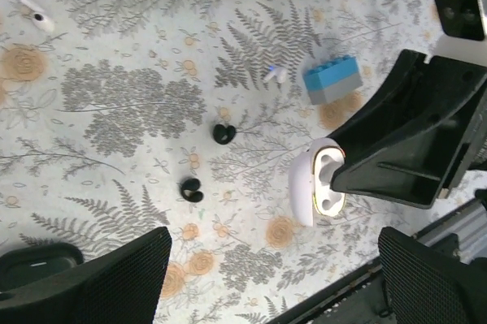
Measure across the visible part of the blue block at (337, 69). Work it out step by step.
Real span: about 7.0 cm
Edge pixels: (305, 84), (356, 62)
Span in the image = sqrt((356 - 305)^2 + (84 - 62)^2) = 56 px
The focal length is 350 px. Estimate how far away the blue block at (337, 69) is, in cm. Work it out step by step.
Depth = focal length * real span / span in the image = 350 * 7.0 / 56 = 43.8 cm
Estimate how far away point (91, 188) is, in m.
0.326
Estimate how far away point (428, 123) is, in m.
0.227
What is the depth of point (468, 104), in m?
0.226
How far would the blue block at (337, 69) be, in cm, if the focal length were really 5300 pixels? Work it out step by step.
Depth = focal length * real span / span in the image = 5300 * 7.0 / 56 = 662.5 cm
